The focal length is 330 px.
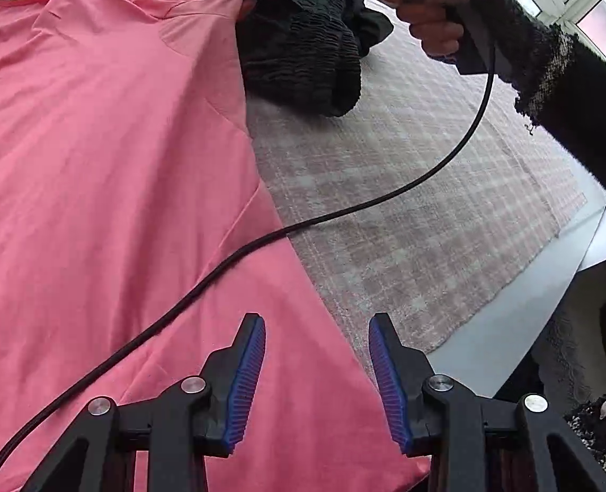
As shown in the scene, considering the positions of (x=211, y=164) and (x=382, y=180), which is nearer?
(x=211, y=164)

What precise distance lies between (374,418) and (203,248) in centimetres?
14.2

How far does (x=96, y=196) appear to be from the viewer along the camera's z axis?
0.539 ft

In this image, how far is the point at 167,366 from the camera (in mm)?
145

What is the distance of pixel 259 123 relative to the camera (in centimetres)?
24.7

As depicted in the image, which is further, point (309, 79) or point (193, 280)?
point (309, 79)

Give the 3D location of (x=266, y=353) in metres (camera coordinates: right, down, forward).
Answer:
(-0.020, 0.058, 0.170)

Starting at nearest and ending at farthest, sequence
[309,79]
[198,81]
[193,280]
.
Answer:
[193,280], [198,81], [309,79]

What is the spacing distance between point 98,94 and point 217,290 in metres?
0.174

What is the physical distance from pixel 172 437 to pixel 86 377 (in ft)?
0.343

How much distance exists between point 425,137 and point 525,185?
0.783 feet

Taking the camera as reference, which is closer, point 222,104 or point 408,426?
point 408,426

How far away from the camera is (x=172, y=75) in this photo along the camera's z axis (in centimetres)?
21.4

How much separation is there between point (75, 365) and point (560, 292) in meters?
0.533

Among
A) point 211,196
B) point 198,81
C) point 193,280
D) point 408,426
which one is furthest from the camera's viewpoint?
point 198,81

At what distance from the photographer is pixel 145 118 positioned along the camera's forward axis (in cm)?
19.7

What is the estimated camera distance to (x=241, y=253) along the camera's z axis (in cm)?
18.7

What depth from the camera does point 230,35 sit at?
229 mm

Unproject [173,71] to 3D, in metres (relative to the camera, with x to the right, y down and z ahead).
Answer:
(-0.103, -0.135, 0.216)

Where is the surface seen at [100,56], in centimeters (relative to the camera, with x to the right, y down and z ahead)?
(-17.6, -15.8, 20.4)

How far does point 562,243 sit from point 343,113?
1.467ft

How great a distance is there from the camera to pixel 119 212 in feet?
0.548

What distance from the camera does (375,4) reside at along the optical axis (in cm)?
55.5
